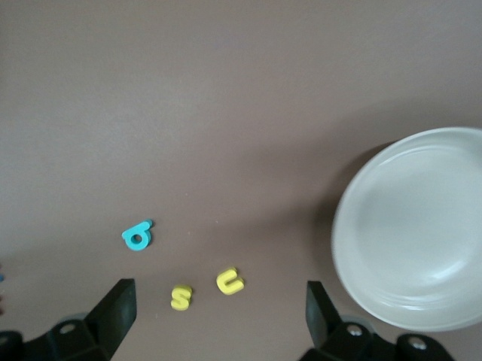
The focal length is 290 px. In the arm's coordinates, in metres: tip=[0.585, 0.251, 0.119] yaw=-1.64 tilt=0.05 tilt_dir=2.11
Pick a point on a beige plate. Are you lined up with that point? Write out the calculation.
Beige plate: pixel (411, 226)
Going straight down, the gripper lands at: (236, 222)
Error right in the picture: about 0.173 m
Error up in the picture: about -0.003 m
Picture right, in the arm's axes = (cos(yaw), sin(yaw)) = (cos(-1.64), sin(-1.64)) = (-0.069, -0.998)
Picture up, in the arm's axes = (-sin(yaw), cos(yaw)) = (0.998, -0.069)
Move = error right * picture right + error up * picture up = 0.173 * (-0.069, -0.998) + (-0.003) * (0.998, -0.069) = (-0.015, -0.172) m
New position = tip + move = (0.585, 0.251) + (-0.015, -0.172) = (0.570, 0.079) m
Distance to move = sqrt((-0.015)^2 + (-0.172)^2) = 0.173 m
Lined up (within 0.02 m)? 0.173 >= 0.02, so no
